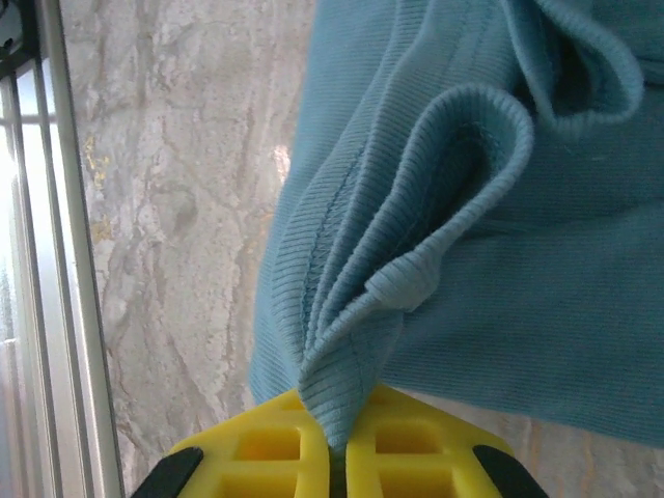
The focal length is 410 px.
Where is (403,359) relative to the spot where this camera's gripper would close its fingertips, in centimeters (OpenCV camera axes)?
(2.6, 0.7, 6.2)

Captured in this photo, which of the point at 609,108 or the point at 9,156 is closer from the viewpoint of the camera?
the point at 609,108

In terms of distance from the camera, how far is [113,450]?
0.24 meters

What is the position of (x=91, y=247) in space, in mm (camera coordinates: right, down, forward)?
(-152, -1, 253)

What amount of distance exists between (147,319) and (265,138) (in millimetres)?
123

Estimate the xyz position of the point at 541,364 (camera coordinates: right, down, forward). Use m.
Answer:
(0.073, 0.040, 0.140)

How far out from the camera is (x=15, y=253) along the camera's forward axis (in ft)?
0.92

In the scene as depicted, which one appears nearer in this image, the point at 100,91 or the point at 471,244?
the point at 471,244

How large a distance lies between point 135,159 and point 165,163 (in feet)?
0.08

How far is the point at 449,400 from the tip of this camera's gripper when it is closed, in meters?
0.09

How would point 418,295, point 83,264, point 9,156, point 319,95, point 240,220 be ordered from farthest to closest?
point 9,156, point 83,264, point 240,220, point 319,95, point 418,295

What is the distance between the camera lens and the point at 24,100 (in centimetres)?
28.9

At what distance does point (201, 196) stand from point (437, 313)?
139mm

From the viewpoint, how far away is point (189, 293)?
8.62 inches

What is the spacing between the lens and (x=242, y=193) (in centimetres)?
20.8

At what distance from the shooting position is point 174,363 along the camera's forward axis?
0.22 meters

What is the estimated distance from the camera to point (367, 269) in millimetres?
70

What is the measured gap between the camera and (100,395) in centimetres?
24.5

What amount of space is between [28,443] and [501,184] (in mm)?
336

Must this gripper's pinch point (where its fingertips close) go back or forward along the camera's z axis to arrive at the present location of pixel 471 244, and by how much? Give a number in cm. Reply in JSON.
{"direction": "forward", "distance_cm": 5.3}

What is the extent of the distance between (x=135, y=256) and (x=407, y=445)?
0.21 m

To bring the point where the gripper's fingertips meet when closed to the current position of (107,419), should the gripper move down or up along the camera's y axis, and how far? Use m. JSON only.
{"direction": "down", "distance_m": 0.067}

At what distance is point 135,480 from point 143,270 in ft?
0.40

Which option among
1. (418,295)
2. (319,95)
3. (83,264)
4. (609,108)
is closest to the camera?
(418,295)

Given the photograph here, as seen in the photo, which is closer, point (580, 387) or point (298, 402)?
point (298, 402)

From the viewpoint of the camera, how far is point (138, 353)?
0.763 ft

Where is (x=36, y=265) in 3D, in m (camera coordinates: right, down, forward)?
(-0.203, 0.011, 0.274)
